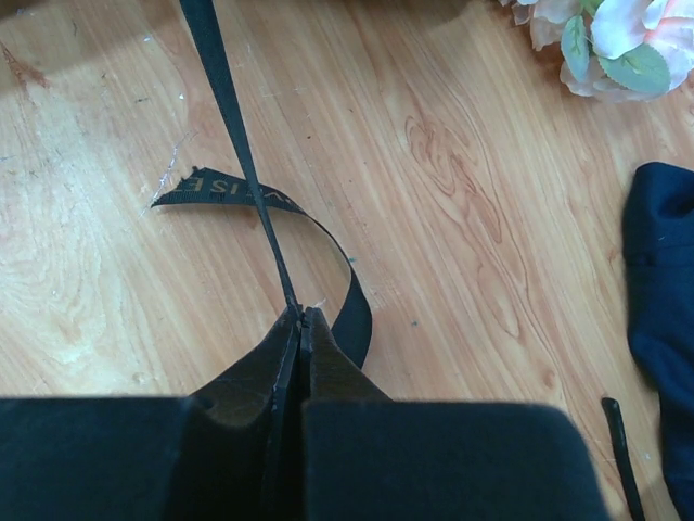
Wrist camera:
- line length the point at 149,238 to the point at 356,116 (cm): 12
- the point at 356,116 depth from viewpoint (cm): 23
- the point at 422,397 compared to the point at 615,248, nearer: point at 422,397
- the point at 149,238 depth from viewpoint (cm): 20
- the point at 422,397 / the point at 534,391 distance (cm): 7
